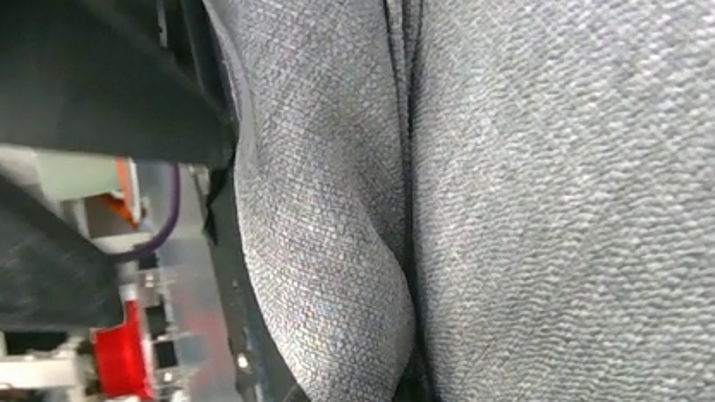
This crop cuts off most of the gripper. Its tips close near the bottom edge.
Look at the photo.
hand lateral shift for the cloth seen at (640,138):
Right 3.6 centimetres.
